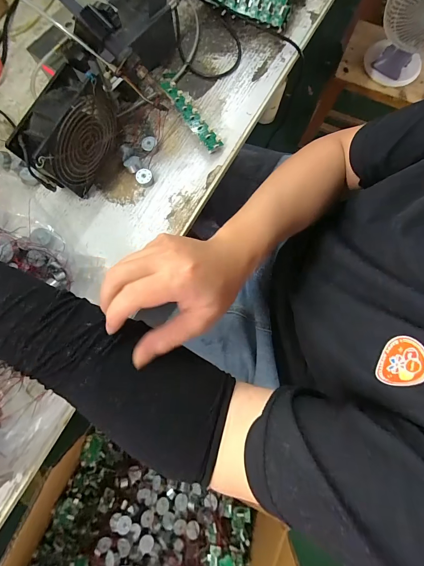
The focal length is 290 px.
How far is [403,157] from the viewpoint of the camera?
0.285 m

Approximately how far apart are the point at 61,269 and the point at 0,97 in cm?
31.0

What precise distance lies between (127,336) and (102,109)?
0.273m

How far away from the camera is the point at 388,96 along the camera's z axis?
70.2 centimetres

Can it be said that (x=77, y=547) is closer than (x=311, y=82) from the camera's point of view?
Yes

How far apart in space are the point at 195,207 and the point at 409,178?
0.246m

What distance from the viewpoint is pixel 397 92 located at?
696 mm

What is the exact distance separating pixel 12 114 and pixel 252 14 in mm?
404

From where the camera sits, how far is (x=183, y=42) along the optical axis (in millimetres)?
397

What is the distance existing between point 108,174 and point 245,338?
0.317 meters

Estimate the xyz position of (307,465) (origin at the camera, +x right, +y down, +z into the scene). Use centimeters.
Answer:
(5.7, 10.3, 20.1)

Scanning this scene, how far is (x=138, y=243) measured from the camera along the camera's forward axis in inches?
15.11

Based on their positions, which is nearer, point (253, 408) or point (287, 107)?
point (253, 408)

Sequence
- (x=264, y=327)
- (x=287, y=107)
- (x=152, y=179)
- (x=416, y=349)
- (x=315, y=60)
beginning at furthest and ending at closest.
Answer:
(x=287, y=107) → (x=315, y=60) → (x=264, y=327) → (x=152, y=179) → (x=416, y=349)

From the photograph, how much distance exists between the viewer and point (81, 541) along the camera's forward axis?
0.557 meters

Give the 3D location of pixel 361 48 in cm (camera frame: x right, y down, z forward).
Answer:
(42.4, -66.5, 70.4)

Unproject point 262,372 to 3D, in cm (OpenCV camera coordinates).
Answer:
(7.2, 11.6, 45.3)

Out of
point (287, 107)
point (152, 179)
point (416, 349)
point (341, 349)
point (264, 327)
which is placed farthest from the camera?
point (287, 107)

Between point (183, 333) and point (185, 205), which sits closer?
point (183, 333)

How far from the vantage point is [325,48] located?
99.1cm

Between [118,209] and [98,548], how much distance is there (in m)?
0.550

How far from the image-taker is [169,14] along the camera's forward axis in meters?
0.347

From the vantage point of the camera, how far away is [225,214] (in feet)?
1.856
